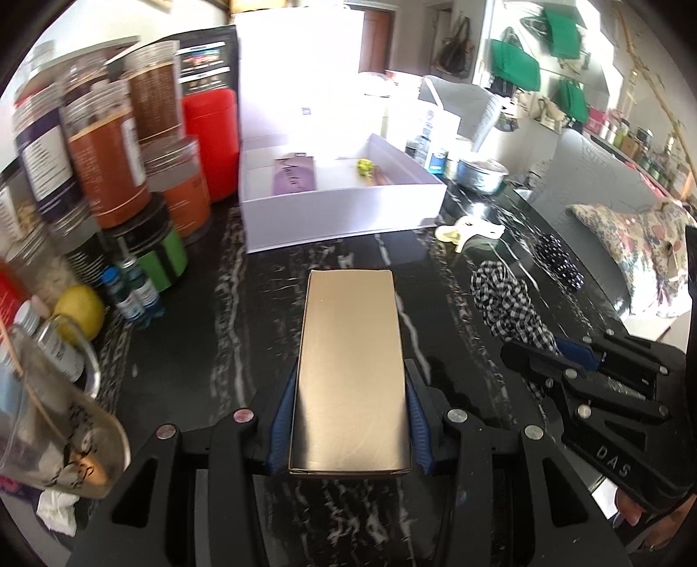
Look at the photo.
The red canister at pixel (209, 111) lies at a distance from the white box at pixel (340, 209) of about 20.4 centimetres.
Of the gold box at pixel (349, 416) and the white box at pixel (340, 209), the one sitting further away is the white box.
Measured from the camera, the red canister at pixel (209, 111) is 22.7 centimetres away.
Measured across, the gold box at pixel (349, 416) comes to 4.4 centimetres.
